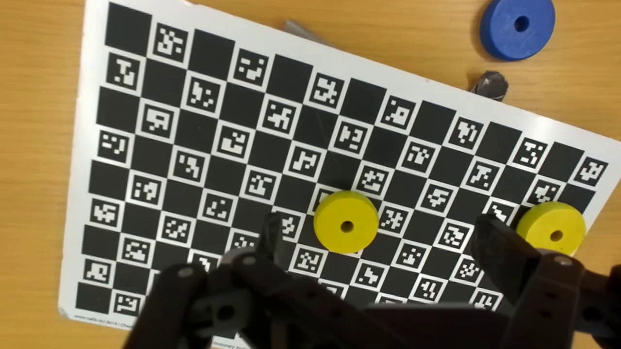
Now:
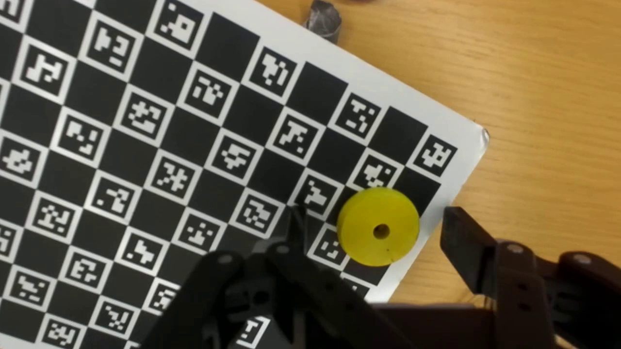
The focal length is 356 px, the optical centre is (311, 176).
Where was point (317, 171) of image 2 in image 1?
[499, 197]
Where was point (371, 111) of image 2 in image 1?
[540, 148]
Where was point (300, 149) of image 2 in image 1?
[486, 184]
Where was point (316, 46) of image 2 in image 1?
[498, 109]
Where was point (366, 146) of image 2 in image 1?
[536, 173]
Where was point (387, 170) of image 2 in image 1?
[553, 188]
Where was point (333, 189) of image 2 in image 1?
[511, 209]
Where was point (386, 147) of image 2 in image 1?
[552, 172]
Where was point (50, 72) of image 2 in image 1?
[309, 162]
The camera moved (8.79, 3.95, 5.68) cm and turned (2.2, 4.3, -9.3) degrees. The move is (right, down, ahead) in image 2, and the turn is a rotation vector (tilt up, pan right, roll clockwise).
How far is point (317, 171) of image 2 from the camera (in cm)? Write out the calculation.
In image 1: (499, 197)
Lens distortion: small
With the camera's turn undone = (499, 197) rotated by (-2.2, -4.3, 9.3) degrees = (460, 237)
Disparity in x = 460 − 317 = 143 px
Pixels from centre = 460 − 311 = 149 px
Depth = (focal length × move right − pixels from centre × move ahead) / disparity = (356 × 8.79 − 149 × 5.68) / 143 = (3129.24 − 846.32) / 143 = 2282.92 / 143 = 16.0 cm
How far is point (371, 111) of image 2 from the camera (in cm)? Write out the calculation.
In image 1: (540, 148)
Lens distortion: small
With the camera's turn undone = (540, 148) rotated by (-2.2, -4.3, 9.3) degrees = (504, 196)
Disparity in x = 504 − 371 = 133 px
Pixels from centre = 504 − 311 = 193 px
Depth = (focal length × move right − pixels from centre × move ahead) / disparity = (356 × 8.79 − 193 × 5.68) / 133 = (3129.24 − 1096.24) / 133 = 2033 / 133 = 15.3 cm
